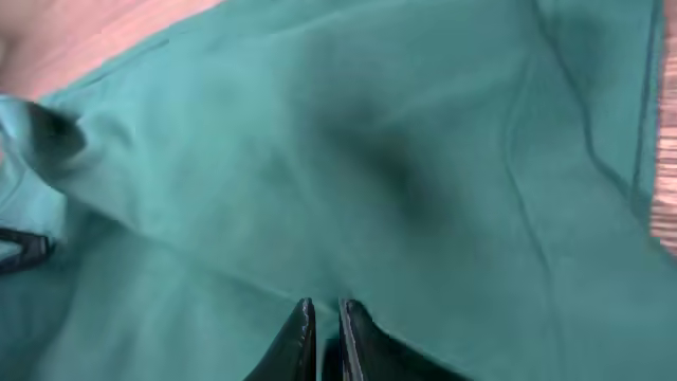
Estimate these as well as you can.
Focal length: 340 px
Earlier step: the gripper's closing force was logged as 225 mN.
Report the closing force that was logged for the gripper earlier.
The gripper's closing force was logged as 225 mN.
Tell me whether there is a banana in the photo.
No, there isn't.
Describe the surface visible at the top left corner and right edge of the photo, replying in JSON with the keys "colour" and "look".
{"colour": "pinkish brown", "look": "wood-like"}
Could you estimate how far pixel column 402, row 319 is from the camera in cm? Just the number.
12.1
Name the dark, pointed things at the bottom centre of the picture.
The gripper's fingertips.
